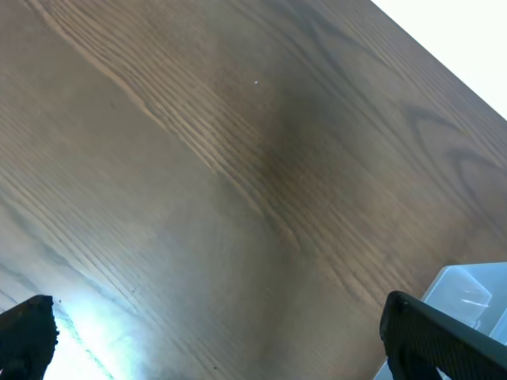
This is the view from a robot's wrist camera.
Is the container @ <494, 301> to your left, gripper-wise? No
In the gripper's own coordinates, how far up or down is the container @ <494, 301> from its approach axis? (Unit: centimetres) You'd move 18.3 centimetres down.
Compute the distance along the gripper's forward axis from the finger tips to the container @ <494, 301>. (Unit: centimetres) About 19.3 centimetres along the axis.
